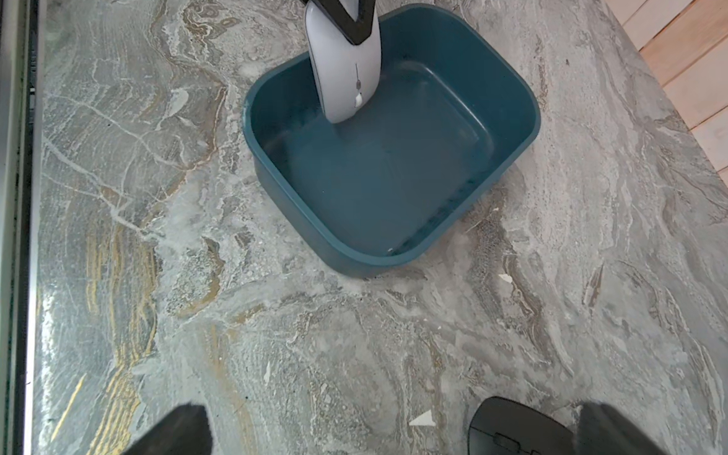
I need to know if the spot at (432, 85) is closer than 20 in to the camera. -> Yes.
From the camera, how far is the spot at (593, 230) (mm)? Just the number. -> 403
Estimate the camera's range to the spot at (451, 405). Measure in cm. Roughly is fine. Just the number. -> 31
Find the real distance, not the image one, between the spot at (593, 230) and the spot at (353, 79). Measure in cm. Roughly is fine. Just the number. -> 28
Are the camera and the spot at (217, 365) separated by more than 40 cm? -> No.
